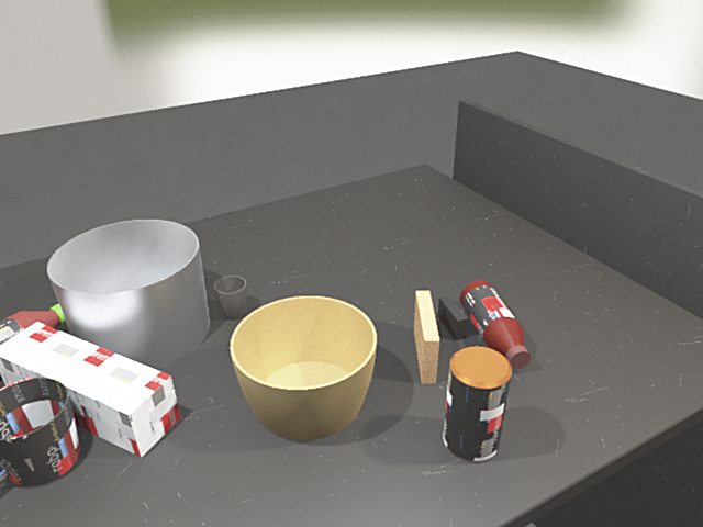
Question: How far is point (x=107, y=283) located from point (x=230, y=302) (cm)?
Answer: 20.7 centimeters

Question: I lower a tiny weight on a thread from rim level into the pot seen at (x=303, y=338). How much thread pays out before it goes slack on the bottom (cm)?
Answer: 9.7 centimeters

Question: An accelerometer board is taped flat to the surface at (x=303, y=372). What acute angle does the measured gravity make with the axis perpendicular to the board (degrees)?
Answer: 0 degrees

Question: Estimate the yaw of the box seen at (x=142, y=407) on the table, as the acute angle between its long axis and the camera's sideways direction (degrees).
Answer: 28 degrees

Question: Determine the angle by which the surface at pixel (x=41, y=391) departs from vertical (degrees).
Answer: 5 degrees

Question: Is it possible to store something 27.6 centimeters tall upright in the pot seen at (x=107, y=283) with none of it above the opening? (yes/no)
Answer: no

